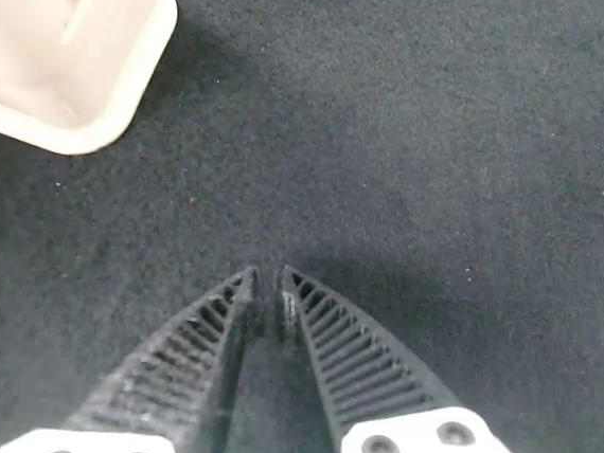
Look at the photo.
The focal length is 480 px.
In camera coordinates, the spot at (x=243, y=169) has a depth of 14.5 cm.
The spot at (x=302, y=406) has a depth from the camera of 12.6 cm.
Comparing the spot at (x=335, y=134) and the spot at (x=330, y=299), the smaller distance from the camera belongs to the spot at (x=330, y=299).
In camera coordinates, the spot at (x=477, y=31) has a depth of 16.2 cm.
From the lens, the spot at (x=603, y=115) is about 15.7 cm away.
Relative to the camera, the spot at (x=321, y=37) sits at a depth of 15.7 cm.
